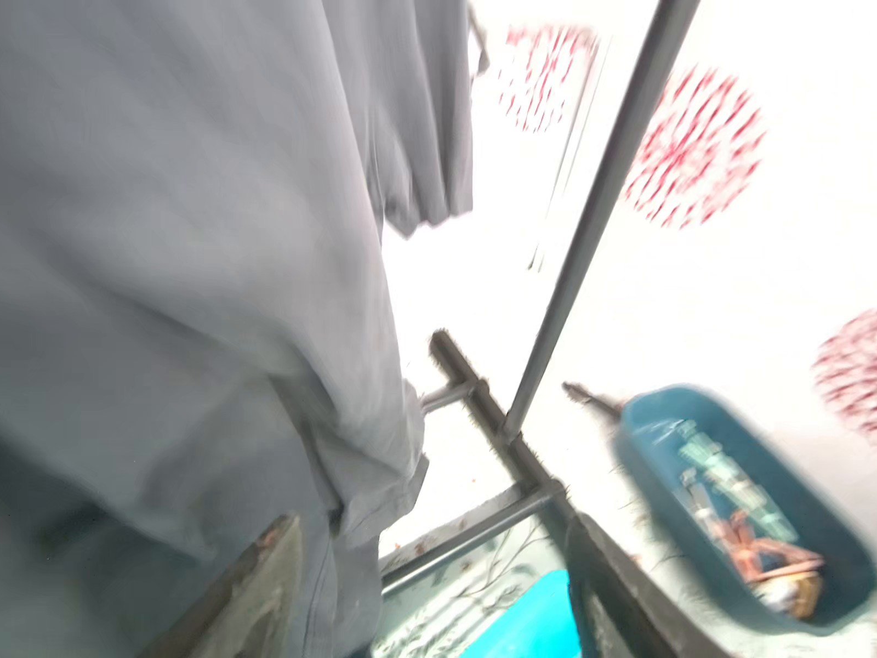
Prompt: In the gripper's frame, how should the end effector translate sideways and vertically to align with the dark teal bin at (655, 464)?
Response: Right by 9.7 inches, down by 9.3 inches

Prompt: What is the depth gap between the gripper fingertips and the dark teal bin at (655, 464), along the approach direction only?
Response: 9.7 inches

